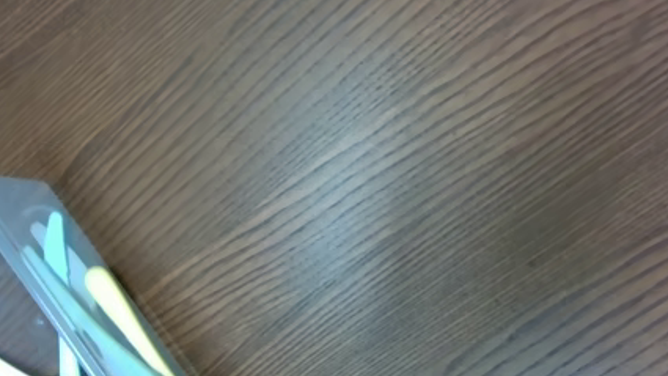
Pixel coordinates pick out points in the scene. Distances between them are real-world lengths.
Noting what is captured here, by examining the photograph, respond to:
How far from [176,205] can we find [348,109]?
145 mm

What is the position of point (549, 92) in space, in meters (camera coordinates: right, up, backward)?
(0.137, 0.061, -0.337)

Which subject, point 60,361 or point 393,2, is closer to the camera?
point 393,2

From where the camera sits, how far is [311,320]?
36.1 cm

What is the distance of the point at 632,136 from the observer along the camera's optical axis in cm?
32.9

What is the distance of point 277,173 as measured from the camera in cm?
36.5

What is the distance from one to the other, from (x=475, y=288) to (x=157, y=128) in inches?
10.07

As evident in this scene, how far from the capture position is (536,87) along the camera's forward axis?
338 mm

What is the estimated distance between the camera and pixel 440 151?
0.347m

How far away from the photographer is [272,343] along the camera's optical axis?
366mm

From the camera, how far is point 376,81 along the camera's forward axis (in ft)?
1.161

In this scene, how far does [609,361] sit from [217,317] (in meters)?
0.269

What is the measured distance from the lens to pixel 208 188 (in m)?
0.373

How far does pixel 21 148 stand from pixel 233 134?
18.1cm

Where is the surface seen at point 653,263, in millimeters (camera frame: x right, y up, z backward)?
(201, -48, -327)

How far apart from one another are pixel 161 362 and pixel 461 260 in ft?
0.751

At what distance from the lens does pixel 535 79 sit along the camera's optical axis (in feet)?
1.108

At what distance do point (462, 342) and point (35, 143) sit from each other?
1.176ft

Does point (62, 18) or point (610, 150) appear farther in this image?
point (62, 18)

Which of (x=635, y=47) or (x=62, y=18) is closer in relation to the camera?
(x=635, y=47)

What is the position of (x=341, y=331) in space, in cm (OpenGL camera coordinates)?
(0.5, -10.2, -35.8)
